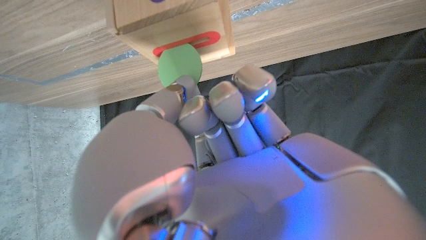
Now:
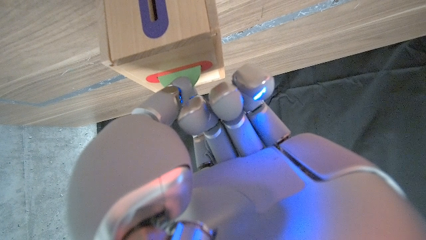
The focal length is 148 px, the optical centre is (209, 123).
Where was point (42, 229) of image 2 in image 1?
[50, 204]
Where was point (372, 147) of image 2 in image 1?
[376, 140]
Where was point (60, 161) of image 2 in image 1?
[64, 141]
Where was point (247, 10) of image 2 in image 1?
out of view
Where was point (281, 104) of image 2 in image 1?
[286, 92]
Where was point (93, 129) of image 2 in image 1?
[96, 111]
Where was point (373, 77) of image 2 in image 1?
[384, 67]
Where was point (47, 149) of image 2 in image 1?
[52, 129]
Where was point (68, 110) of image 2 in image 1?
[71, 90]
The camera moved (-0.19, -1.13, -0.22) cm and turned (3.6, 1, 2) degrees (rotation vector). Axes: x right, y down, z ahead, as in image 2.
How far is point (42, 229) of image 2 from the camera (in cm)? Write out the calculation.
Match in image 1: (50, 204)
Lens distortion: small, but non-square pixels can throw off triangulation
Depth by eye ≈ 50.8 cm
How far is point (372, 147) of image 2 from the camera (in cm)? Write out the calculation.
Match in image 1: (376, 140)
Lens distortion: small
With the camera's turn undone = (376, 140) rotated by (-3.6, -1, -2) degrees = (372, 143)
Parallax in y = 143 - 147 = -4 px, too small to triangulate
Depth by eye ≈ 45.9 cm
